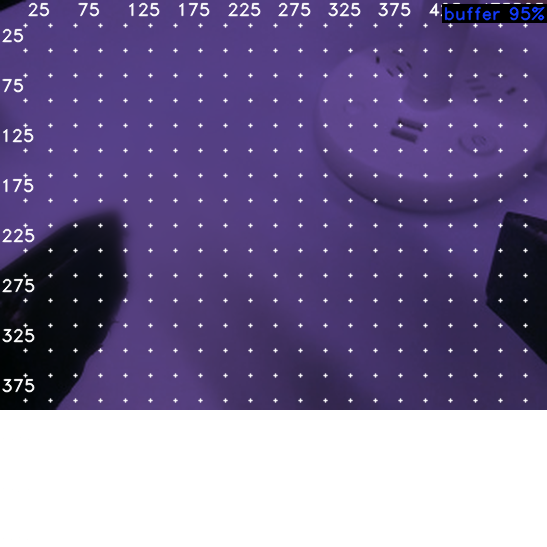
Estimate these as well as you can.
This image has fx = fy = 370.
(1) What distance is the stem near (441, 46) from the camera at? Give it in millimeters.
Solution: 167 mm from the camera.
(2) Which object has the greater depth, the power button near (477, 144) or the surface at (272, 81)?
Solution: The surface at (272, 81) is the farther one.
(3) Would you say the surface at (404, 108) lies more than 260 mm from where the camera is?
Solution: nope
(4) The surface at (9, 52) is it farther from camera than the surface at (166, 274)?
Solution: yep
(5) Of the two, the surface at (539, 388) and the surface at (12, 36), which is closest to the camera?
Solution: the surface at (539, 388)
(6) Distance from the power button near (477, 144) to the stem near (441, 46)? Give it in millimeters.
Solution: Somewhere around 48 mm.
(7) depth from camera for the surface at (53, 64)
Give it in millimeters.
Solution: I'd say 320 mm.
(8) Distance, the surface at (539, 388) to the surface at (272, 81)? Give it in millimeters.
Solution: Best guess: 230 mm.
